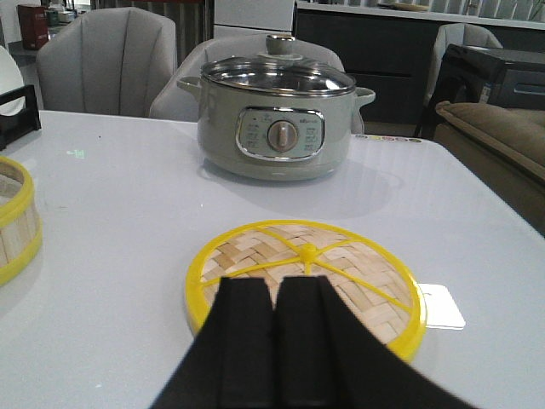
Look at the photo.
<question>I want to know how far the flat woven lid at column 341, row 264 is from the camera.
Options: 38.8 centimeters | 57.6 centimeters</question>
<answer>38.8 centimeters</answer>
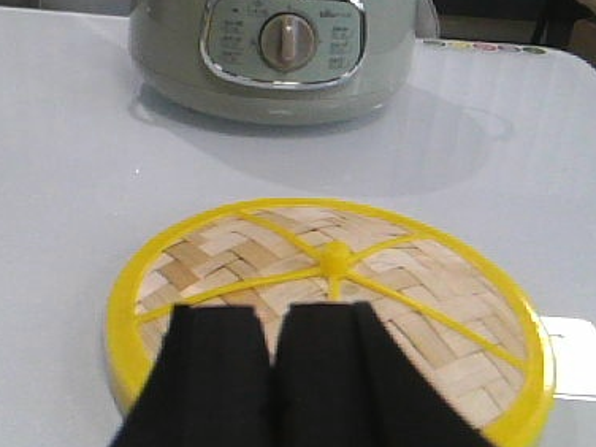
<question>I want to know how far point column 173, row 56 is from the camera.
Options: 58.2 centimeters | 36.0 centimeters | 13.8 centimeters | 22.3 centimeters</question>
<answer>58.2 centimeters</answer>
